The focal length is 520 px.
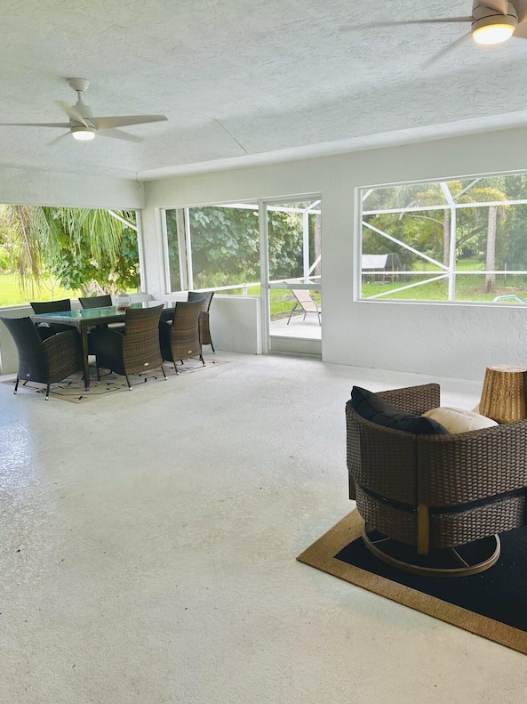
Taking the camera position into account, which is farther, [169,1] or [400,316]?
[400,316]

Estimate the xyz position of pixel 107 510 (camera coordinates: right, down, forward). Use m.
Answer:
(-0.87, 0.88, 2.89)

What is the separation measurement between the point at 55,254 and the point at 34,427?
4305 millimetres

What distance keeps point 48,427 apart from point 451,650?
3.49 meters

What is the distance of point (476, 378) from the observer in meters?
5.50

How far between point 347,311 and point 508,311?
1.81 metres

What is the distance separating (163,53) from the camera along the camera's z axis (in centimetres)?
351

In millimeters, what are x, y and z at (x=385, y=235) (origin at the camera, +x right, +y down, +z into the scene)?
(1408, -1348, 5973)

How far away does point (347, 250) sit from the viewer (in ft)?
20.2

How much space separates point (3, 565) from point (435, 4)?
3665 millimetres

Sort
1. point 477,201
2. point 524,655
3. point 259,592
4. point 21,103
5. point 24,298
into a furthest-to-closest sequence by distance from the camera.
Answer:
point 24,298, point 477,201, point 21,103, point 259,592, point 524,655

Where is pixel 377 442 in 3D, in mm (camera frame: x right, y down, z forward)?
(472, 376, 2157)

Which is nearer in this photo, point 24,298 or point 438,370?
point 438,370

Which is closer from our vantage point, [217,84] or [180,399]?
[217,84]

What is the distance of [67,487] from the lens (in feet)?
10.4

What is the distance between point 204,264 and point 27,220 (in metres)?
2.58

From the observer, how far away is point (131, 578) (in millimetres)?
2275

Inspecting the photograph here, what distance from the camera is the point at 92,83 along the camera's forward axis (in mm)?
4023

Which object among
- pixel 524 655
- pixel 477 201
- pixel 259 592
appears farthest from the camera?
pixel 477 201

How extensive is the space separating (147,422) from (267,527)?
6.59 ft

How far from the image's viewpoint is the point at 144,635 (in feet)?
6.34

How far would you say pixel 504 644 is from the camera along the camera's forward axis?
1820 millimetres

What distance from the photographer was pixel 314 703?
1.62m
